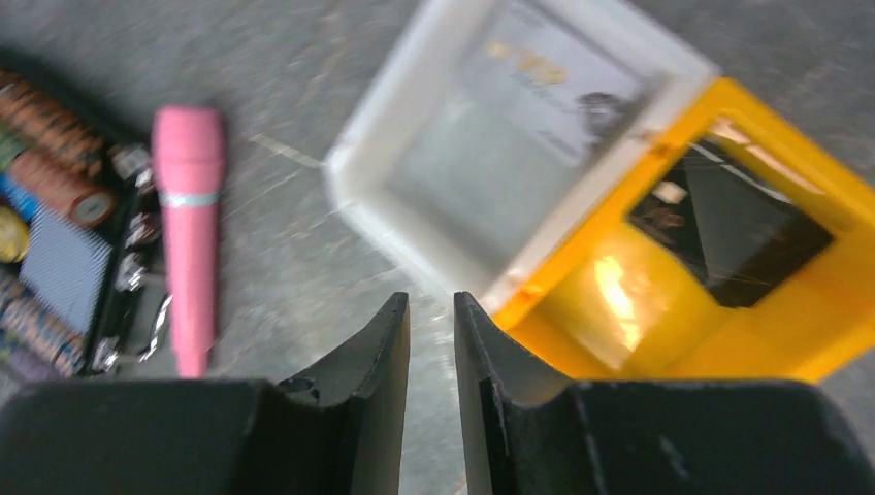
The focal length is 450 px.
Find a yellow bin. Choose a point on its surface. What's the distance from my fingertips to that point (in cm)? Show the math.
Where the fingertips would meet: at (431, 300), depth: about 14.9 cm
Yellow bin: at (706, 283), depth: about 24.9 cm
Forward = object depth - fingertip depth = 24.9 - 14.9 = 10.0 cm
Right of the fingertips: about 15.4 cm
Down from the fingertips: about 0.2 cm
Total distance = sqrt(forward^2 + right^2 + down^2) = sqrt(10.0^2 + 15.4^2 + 0.2^2) = 18.4 cm
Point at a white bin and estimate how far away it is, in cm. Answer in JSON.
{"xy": [487, 146], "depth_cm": 28.4}
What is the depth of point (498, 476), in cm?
6.1
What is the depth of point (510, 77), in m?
0.249
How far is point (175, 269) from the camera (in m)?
0.347
